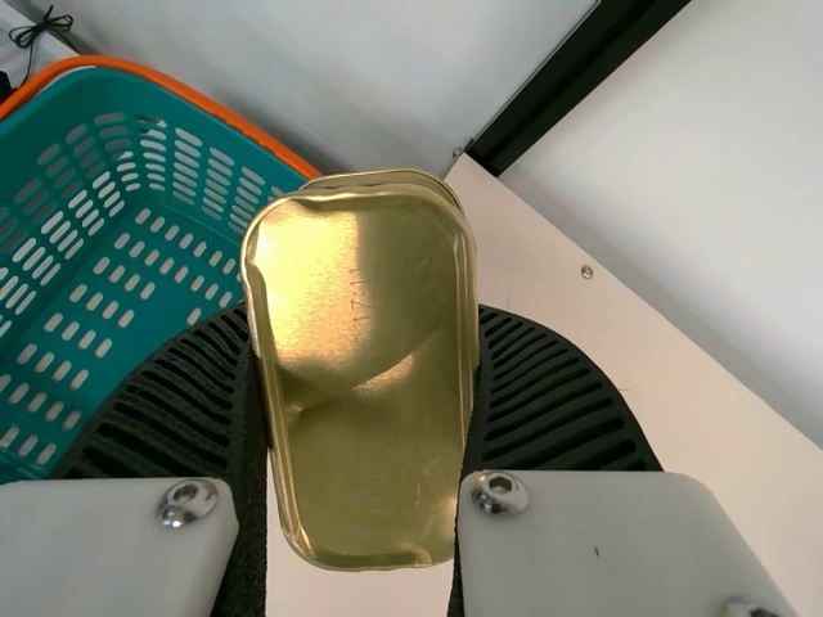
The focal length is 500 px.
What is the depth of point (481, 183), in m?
0.481
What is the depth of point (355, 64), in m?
0.527
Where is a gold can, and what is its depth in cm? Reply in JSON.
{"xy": [367, 387], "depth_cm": 10.7}
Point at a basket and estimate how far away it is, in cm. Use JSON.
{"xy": [148, 271], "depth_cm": 56.1}
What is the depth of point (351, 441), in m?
0.110
